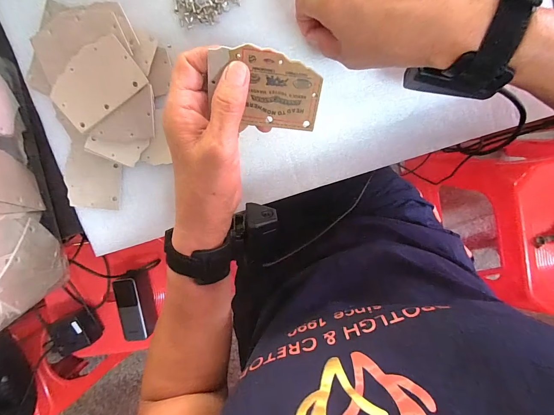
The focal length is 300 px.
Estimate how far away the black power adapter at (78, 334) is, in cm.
61.9
